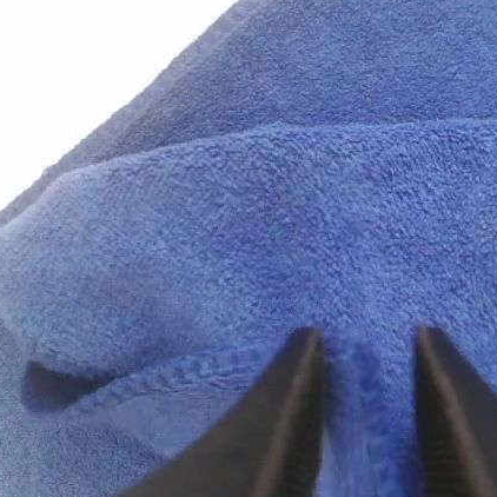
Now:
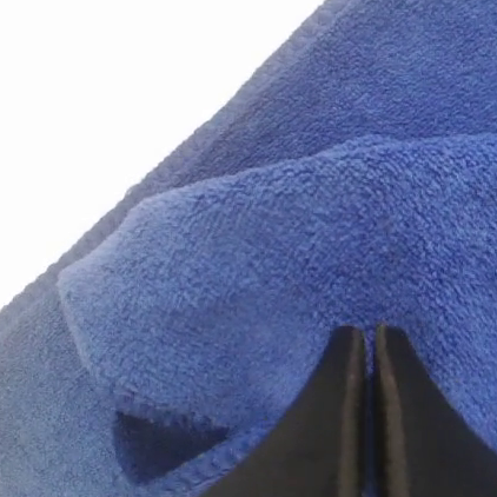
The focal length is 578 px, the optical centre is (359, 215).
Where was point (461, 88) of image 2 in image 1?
[363, 85]
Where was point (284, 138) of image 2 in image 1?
[199, 124]
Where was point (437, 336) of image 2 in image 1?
[333, 298]
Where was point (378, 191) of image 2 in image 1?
[283, 167]
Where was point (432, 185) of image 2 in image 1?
[332, 165]
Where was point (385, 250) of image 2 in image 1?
[288, 220]
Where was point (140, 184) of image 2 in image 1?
[56, 164]
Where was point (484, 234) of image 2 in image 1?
[377, 211]
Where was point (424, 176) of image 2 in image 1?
[325, 156]
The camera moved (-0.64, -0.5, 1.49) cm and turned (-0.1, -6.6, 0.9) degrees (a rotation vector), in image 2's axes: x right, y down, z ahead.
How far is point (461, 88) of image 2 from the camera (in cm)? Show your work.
In image 1: (363, 85)
Lens distortion: small
Without the rotation = (363, 85) rotated by (0.1, 6.6, -0.9) degrees = (428, 82)
Disparity in x = 428 - 461 = -33 px
Pixels from centre = 428 - 359 = 69 px
Depth = (focal length · move right - pixels from centre · move ahead) / disparity = (578 · (-0.64) - 69 · 1.49) / (-33) = (-369.92 - 102.81) / (-33) = -472.73 / (-33) = 14.3 cm
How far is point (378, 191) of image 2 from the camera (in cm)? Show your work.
In image 1: (283, 167)
Lens distortion: small
Without the rotation = (283, 167) rotated by (0.1, 6.6, -0.9) degrees = (349, 167)
Disparity in x = 349 - 378 = -29 px
Pixels from centre = 349 - 359 = -10 px
Depth = (focal length · move right - pixels from centre · move ahead) / disparity = (578 · (-0.64) - (-10) · 1.49) / (-29) = (-369.92 - (-14.9)) / (-29) = -355.02 / (-29) = 12.2 cm
